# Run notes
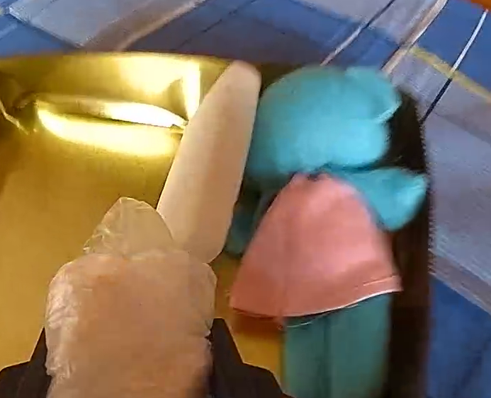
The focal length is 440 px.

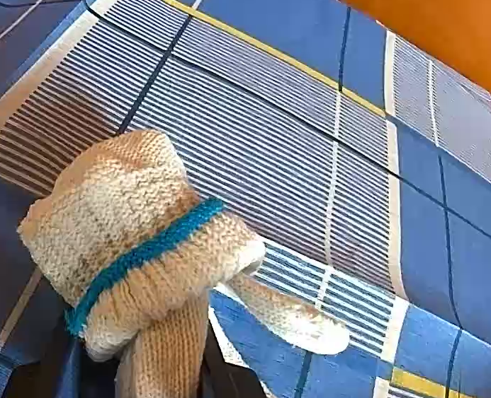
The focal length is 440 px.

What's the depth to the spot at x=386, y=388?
About 15.4 cm
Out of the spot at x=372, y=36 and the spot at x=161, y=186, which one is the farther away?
The spot at x=372, y=36
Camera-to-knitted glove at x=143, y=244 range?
About 10.0 cm
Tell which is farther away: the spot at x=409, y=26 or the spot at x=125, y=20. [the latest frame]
The spot at x=409, y=26
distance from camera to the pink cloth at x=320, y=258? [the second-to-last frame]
About 16.5 cm
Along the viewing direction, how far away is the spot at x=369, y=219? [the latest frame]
About 19.9 cm
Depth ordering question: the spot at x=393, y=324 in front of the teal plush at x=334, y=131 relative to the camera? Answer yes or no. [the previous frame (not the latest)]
Yes
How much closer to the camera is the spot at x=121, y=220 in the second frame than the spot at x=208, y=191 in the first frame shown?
6.4 cm
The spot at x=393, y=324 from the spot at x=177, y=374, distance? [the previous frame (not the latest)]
About 9.1 cm
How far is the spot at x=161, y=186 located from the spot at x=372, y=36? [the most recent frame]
About 25.1 cm
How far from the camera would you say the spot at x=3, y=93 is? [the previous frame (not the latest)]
About 26.0 cm
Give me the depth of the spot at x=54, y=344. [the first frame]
About 8.4 cm
